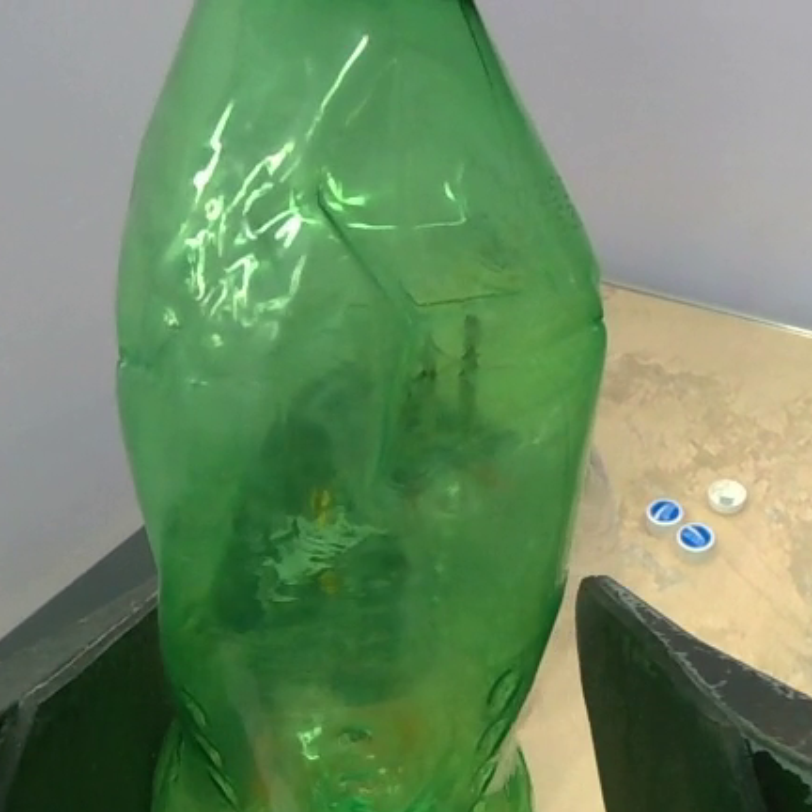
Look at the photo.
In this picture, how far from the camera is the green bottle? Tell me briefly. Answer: It's roughly 7.8 centimetres from the lens.
